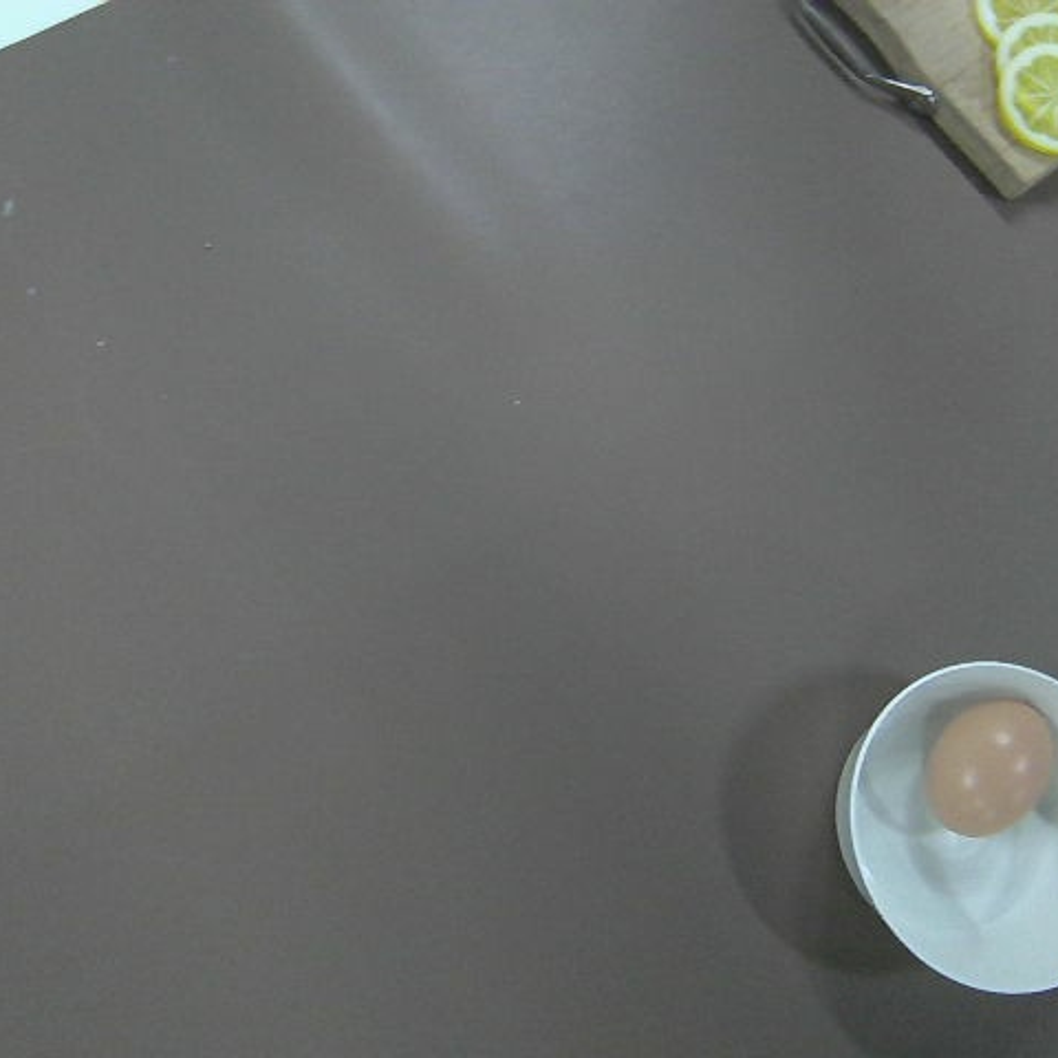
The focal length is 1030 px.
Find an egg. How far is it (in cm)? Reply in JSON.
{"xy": [992, 759], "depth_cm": 40.1}
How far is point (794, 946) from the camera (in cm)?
41.0
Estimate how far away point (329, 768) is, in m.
0.409
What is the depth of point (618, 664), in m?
0.432
